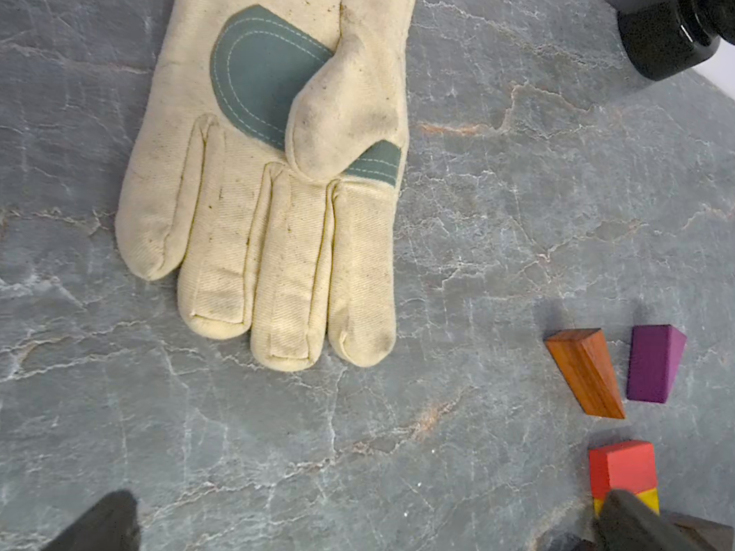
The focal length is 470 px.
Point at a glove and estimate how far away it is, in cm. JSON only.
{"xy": [266, 158], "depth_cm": 22.8}
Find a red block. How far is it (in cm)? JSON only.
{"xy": [624, 462], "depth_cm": 33.2}
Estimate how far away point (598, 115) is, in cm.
41.0
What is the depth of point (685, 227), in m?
0.47
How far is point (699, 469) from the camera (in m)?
0.41
